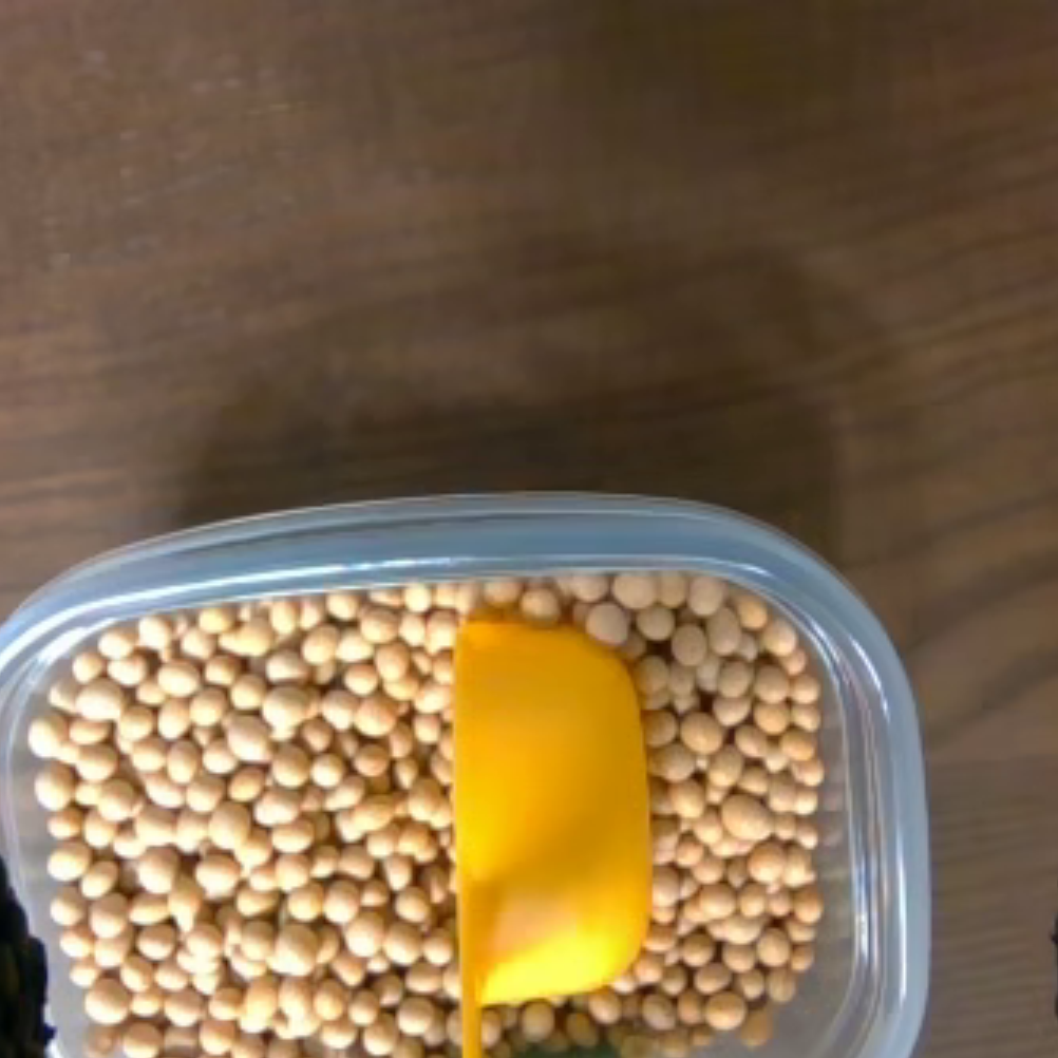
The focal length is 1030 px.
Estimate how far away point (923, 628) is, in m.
0.232
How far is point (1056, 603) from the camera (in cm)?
23.0
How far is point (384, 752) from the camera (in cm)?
18.1
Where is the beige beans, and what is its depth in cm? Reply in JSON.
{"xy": [274, 828], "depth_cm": 18.0}
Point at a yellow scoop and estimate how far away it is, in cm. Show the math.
Position in the image: (552, 806)
Endpoints: (454, 875), (650, 875)
Apparent span = 650 - 454 = 196 px
True span ≈ 3.3 cm
Depth = focal length · true span / apparent span = 1030 · 3.3 / 196 = 17.3 cm
